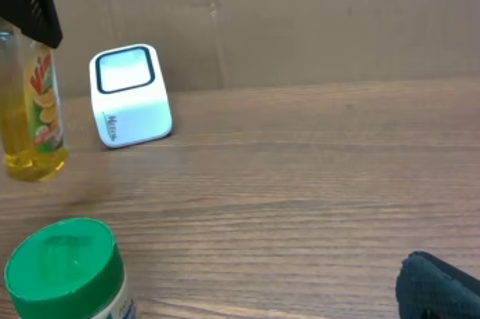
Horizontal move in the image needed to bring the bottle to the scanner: right.
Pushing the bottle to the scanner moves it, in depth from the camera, farther
